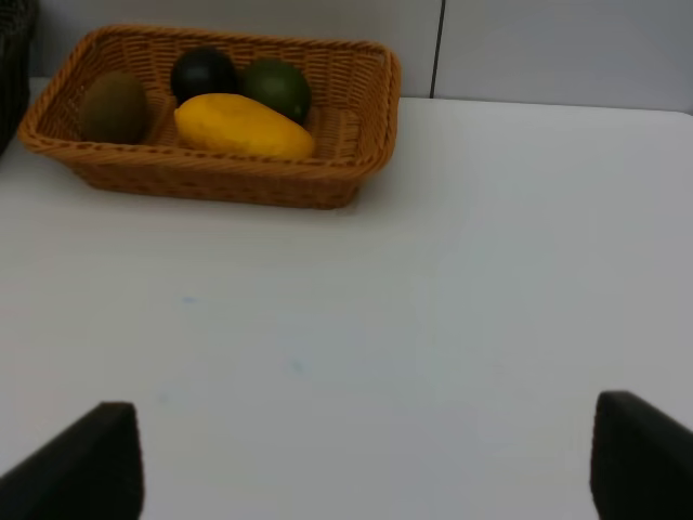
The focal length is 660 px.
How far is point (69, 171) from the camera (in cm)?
58.5
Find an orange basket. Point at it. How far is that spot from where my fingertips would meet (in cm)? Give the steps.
Where the fingertips would meet: pixel (362, 426), depth ≈ 12.0 cm
Orange basket: pixel (217, 180), depth ≈ 53.4 cm
Forward = object depth − fingertip depth = 53.4 − 12.0 = 41.4 cm
Right of the fingertips ≈ -10.9 cm
Down from the fingertips ≈ -9.6 cm
Total distance = √(forward² + right² + down²) = √(41.4² + (-10.9)² + (-9.6)²) = 43.9 cm
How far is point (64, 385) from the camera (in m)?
0.436
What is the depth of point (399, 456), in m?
0.410
